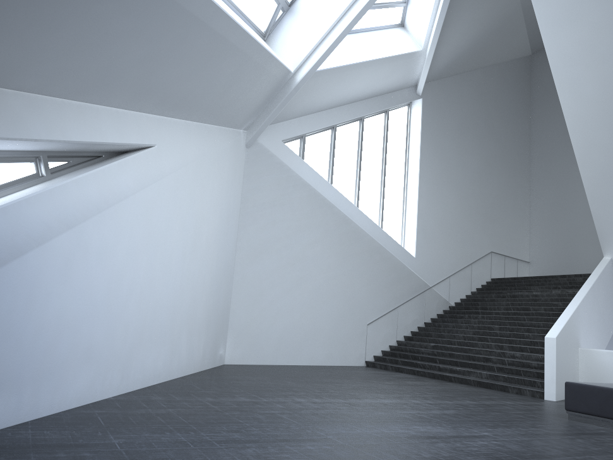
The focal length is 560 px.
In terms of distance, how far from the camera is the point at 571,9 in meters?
11.4

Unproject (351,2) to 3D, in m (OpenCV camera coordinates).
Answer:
(0.97, -4.91, 12.09)

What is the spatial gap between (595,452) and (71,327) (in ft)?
19.3

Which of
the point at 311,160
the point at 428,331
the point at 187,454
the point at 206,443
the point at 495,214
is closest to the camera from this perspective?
the point at 187,454

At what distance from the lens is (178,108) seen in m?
9.39

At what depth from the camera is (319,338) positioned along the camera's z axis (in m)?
16.1

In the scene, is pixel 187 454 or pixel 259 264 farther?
pixel 259 264

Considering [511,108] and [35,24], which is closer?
[35,24]

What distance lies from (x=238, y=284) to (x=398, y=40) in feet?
29.2

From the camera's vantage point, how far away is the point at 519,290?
20.2 meters

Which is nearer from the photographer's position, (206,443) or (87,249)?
(206,443)

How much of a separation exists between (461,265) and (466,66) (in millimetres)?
7818

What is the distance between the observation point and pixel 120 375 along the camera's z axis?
7.53 meters

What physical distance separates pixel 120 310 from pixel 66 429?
2.37m

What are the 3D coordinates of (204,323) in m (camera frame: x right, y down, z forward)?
(-2.13, 1.94, 11.67)

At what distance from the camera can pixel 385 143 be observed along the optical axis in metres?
19.6

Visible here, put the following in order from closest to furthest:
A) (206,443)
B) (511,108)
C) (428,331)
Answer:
(206,443) < (428,331) < (511,108)

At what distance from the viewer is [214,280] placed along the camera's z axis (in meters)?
12.3

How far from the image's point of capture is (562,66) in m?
12.6

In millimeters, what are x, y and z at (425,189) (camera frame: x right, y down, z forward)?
(4305, -1469, 20197)

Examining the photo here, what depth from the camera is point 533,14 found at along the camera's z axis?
2076cm

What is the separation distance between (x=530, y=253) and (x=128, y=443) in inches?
930

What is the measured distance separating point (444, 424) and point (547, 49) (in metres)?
9.17
